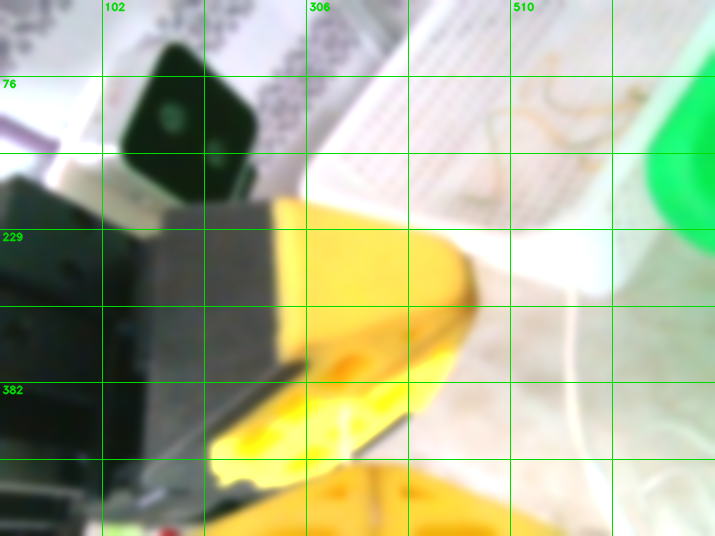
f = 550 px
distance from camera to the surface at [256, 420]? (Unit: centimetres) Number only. 10.1
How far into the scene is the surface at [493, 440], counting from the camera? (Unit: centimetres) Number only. 30.8
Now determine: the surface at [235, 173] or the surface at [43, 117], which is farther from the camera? surface at [43, 117]
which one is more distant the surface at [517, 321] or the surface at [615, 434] surface at [517, 321]
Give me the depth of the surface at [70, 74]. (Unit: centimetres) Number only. 57.7
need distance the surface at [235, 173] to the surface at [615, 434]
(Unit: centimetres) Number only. 22.0
